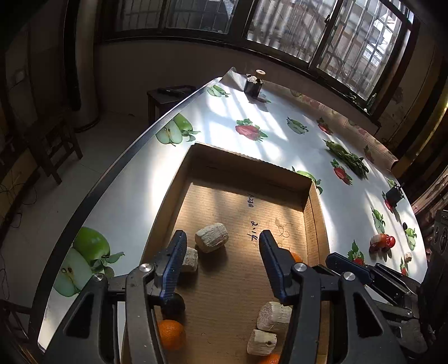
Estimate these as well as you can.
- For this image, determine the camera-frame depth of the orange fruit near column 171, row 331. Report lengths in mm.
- Around 106 mm.
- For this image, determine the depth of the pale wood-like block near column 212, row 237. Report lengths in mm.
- Around 175 mm.
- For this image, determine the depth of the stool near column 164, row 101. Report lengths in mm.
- Around 920 mm.
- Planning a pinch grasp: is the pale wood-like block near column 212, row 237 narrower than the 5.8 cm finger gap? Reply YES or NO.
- YES
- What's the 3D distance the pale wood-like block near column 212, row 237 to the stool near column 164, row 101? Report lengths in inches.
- roughly 40 in
